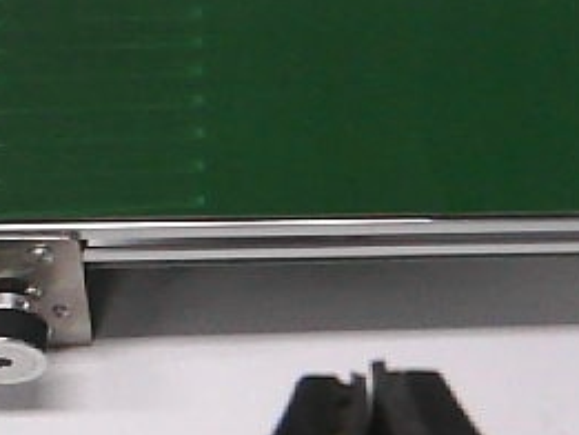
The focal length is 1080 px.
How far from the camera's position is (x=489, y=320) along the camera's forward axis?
1.363 ft

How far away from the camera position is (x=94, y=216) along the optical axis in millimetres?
350

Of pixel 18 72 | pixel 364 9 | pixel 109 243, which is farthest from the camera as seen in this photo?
pixel 364 9

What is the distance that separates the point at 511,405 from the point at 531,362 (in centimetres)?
2.0

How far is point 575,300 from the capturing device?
0.422m

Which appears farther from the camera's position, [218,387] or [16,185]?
[218,387]

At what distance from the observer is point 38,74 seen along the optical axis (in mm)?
386

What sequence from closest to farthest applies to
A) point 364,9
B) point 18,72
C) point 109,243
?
point 109,243
point 18,72
point 364,9

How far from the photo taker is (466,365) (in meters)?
0.404

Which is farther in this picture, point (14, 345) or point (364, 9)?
point (364, 9)

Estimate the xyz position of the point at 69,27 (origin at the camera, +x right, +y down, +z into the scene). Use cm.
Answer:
(-7.9, -6.9, 40.1)

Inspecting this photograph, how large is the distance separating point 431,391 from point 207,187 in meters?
0.249

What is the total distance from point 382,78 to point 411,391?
0.287m

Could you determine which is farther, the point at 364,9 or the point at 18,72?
the point at 364,9

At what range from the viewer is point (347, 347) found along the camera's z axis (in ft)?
1.335

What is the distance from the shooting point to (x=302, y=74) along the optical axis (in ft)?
1.282

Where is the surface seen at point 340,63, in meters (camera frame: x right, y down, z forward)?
(0.019, -0.056, 0.395)

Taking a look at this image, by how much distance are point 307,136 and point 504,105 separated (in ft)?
0.240

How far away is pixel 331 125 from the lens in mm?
377

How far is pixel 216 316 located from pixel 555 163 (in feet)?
0.453

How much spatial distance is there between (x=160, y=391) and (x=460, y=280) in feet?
0.405

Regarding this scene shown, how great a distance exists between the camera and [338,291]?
42.1cm

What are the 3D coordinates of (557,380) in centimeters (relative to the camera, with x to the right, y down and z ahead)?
(10.0, 6.1, 40.1)
